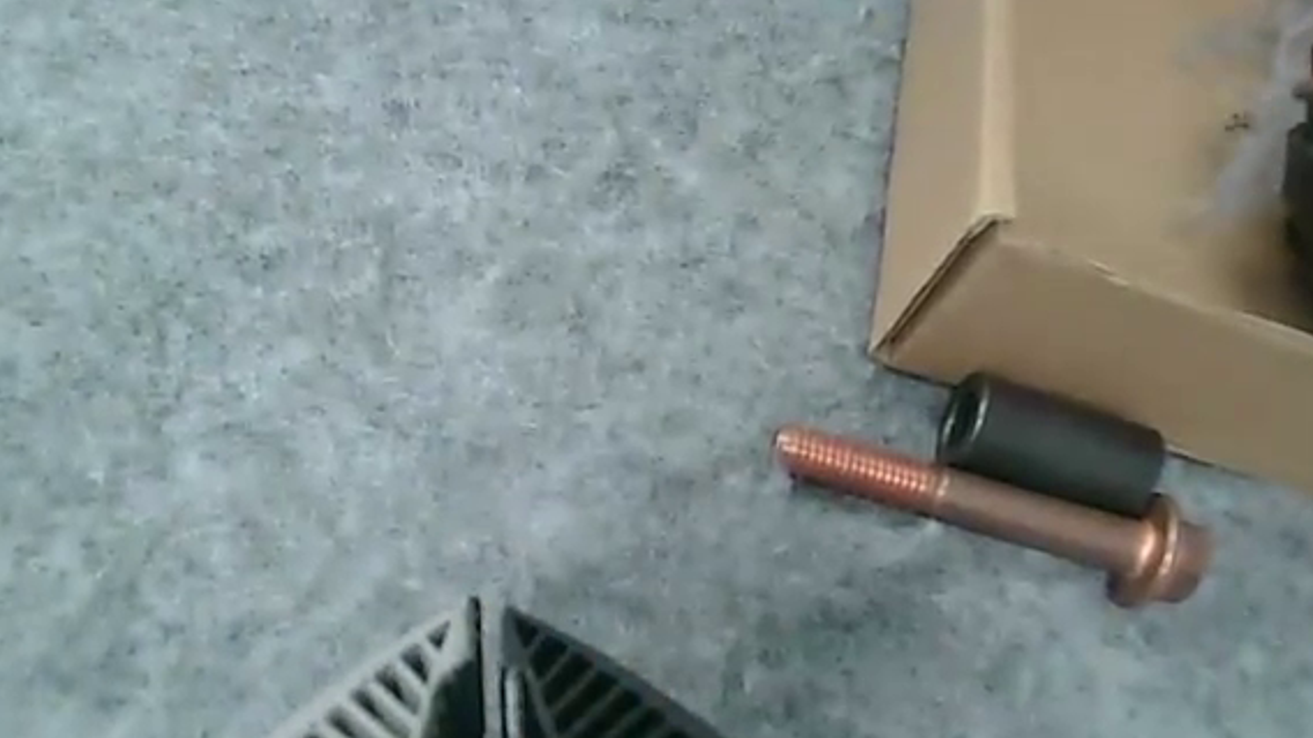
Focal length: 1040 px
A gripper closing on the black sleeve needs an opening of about 18 millimetres.
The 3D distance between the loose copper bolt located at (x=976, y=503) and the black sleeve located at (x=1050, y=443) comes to 17 millimetres.
